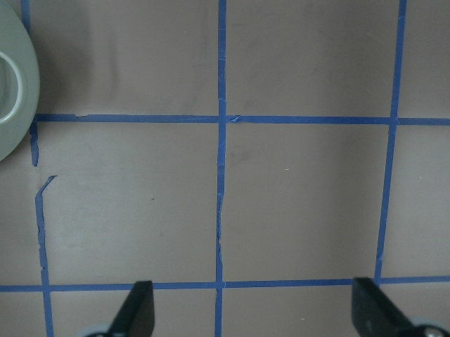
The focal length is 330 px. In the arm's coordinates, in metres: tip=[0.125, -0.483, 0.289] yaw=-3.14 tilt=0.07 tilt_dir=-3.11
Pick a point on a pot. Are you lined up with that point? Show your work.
Pot: at (15, 130)
Spot straight below the gripper: (221, 189)
Offset right in the image ≈ -0.238 m
Offset up in the image ≈ 0.086 m
Image right, in the arm's axes = (cos(yaw), sin(yaw)) = (cos(-3.14), sin(-3.14)) = (-1.000, -0.002)
Image up, in the arm's axes = (-sin(yaw), cos(yaw)) = (0.002, -1.000)
Move = offset right × image right + offset up × image up = -0.238 × (-1.000, -0.002) + 0.086 × (0.002, -1.000) = (0.238, -0.086) m
Target = tip + move = (0.125, -0.483) + (0.238, -0.086) = (0.363, -0.569) m
Length of the move = √(0.238² + (-0.086)²) = 0.253 m
Lined up (within 0.02 m)? 0.253 ≥ 0.02, so no
